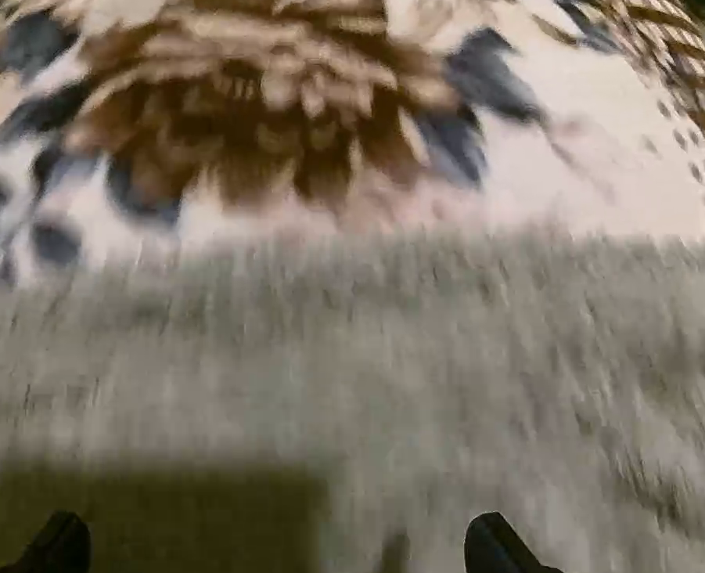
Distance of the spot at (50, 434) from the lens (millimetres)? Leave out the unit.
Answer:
123
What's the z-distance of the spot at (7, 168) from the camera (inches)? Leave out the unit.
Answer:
5.8
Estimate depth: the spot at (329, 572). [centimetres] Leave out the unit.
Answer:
12.2
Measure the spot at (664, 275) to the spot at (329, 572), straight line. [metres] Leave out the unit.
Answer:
0.186
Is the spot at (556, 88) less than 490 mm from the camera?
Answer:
Yes.
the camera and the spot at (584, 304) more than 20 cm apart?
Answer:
No.
